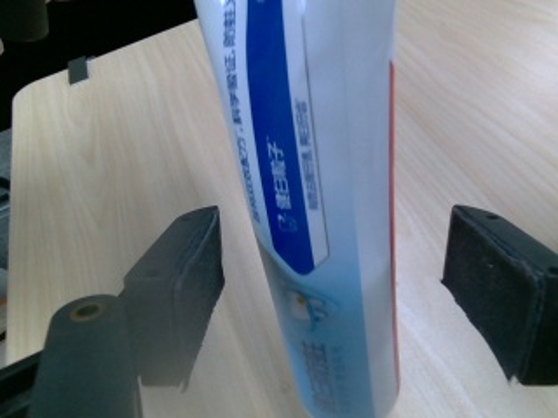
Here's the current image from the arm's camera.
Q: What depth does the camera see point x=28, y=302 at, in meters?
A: ~0.265 meters
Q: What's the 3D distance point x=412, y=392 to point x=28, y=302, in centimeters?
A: ~25.0 centimeters
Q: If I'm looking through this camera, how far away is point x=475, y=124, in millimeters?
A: ~278 millimeters
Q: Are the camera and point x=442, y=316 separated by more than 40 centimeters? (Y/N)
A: N
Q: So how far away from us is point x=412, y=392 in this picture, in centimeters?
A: ~18.7 centimeters
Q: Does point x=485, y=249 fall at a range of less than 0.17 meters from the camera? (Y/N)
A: Y
